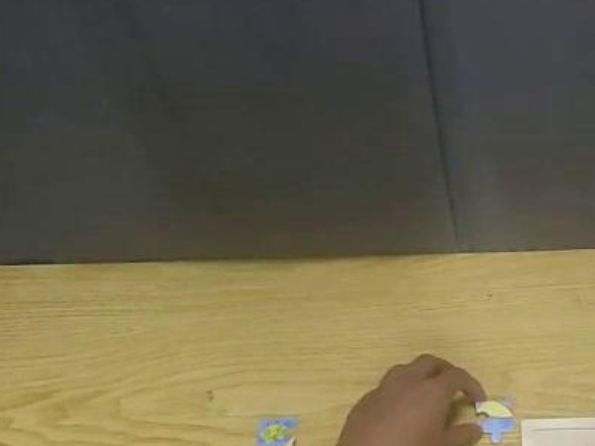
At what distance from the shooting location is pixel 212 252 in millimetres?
749

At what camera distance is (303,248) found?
0.728 m

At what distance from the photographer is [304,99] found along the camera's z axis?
605mm

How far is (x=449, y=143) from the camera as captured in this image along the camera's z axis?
2.059 ft

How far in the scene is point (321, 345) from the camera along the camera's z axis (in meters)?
0.660

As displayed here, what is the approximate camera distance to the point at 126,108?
24.89 inches

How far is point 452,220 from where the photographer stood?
685 millimetres

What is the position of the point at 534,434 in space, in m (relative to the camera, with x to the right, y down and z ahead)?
(0.177, 0.180, 0.545)

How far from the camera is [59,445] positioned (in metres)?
0.644

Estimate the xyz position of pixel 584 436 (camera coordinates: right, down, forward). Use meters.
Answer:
(0.214, 0.181, 0.533)

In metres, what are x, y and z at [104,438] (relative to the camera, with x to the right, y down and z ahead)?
(-0.145, 0.187, 0.638)

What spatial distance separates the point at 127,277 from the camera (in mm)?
769
